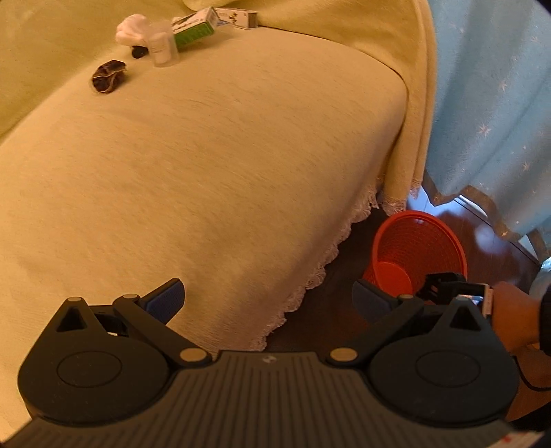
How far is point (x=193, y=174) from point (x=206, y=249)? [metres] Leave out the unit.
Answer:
0.064
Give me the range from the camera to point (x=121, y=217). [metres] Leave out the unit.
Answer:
0.178
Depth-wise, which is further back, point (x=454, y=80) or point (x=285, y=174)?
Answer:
point (x=454, y=80)
